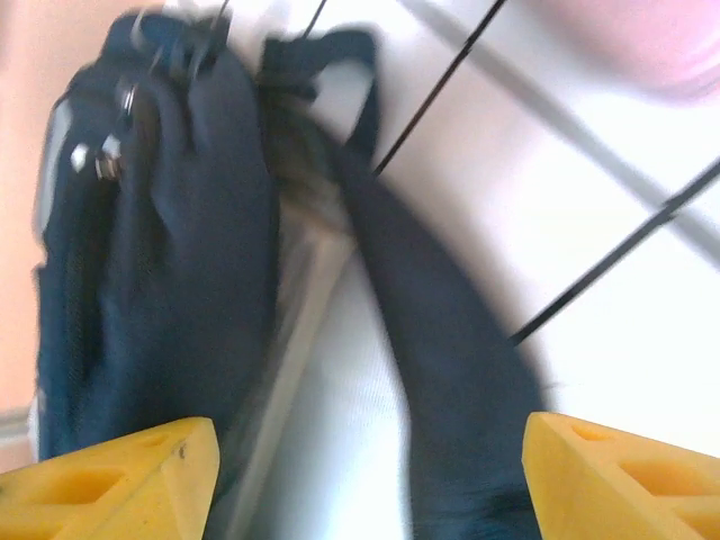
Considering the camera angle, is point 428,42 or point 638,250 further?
point 428,42

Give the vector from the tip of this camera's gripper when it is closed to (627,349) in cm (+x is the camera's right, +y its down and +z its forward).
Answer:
(8.3, -1.1, 4.7)

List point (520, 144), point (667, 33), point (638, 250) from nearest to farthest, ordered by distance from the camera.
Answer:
point (667, 33) < point (638, 250) < point (520, 144)

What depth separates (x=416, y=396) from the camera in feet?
0.593

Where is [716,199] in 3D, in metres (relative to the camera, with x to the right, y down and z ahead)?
(0.101, -0.021, 0.125)

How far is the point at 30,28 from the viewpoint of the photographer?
0.374 metres

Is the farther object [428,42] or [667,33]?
[428,42]

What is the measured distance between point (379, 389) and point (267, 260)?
3.13 inches

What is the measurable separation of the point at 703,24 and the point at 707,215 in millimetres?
51

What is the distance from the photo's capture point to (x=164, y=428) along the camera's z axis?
84mm

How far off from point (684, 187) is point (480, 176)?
67 millimetres

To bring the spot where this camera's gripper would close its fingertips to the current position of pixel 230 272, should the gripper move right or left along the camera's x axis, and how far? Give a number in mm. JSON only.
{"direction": "left", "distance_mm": 59}

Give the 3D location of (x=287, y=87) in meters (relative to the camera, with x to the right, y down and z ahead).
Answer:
(-0.042, -0.108, 0.255)

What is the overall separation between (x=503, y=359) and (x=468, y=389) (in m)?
0.018

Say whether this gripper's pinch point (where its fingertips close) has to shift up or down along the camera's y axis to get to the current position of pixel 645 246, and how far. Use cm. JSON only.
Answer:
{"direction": "up", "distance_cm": 4.3}

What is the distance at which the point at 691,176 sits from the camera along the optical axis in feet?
0.422

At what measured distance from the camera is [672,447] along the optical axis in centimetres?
7.2

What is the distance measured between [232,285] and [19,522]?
13.9cm

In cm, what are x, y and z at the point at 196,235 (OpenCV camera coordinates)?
(-7.1, -1.7, 19.4)

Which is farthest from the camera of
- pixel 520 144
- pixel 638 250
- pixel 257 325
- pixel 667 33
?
pixel 257 325

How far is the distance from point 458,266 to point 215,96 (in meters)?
0.146

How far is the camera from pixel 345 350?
0.733ft

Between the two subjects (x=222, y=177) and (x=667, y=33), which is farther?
(x=222, y=177)

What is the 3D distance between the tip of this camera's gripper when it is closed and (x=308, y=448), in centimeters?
16.4

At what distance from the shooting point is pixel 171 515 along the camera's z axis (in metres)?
0.074

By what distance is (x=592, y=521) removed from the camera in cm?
6.7

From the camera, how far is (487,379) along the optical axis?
0.167m
